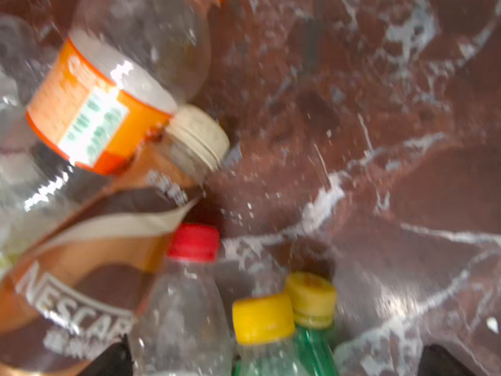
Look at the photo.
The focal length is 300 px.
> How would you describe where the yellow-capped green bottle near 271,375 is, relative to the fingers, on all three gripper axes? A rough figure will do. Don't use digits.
two millimetres right, fifty-seven millimetres down, thirty-one millimetres forward
